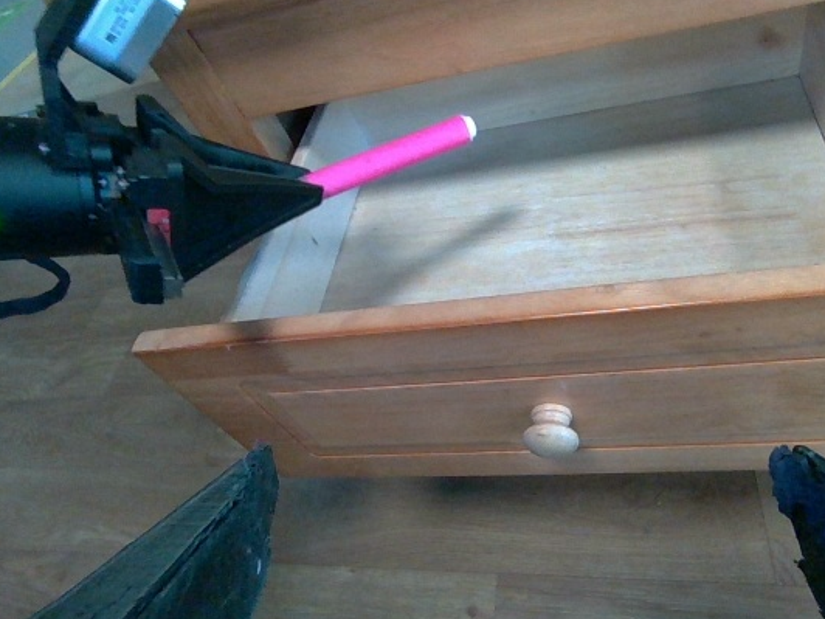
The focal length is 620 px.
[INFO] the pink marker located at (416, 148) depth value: 13in
